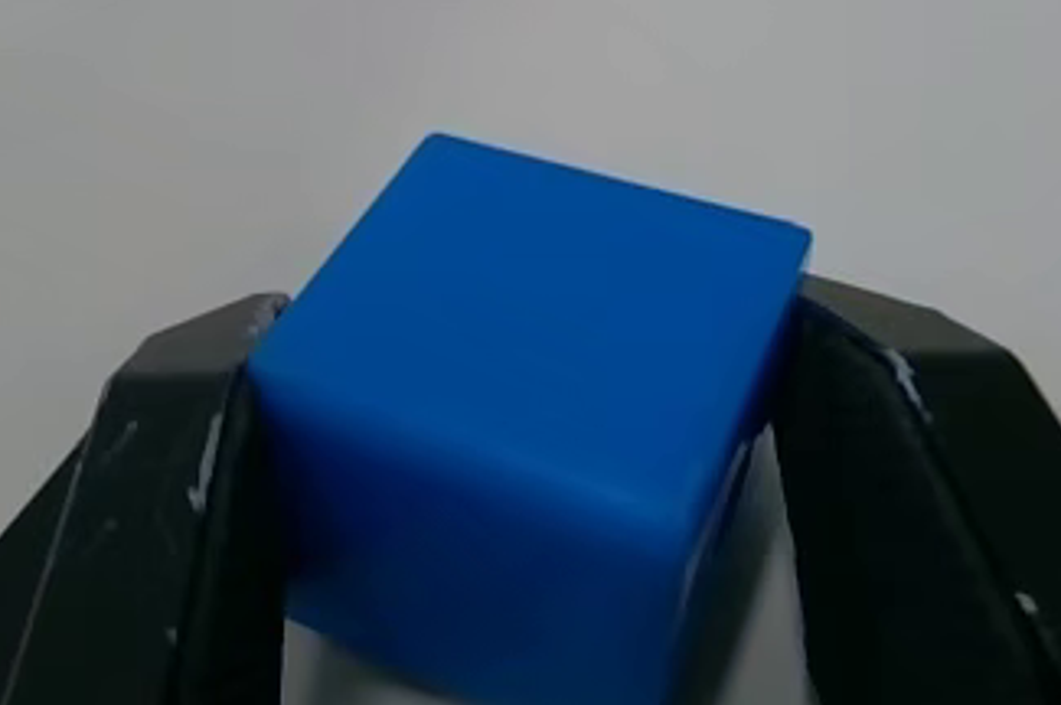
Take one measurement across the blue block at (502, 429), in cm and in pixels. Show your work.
Real size ≈ 4.0 cm
Edge pixels: (434, 698), (570, 167)
Size in pixels = sqrt((570 - 434)^2 + (698 - 167)^2) = 548 px
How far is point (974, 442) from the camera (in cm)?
6.9
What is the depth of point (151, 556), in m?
0.064
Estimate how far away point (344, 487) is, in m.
0.081
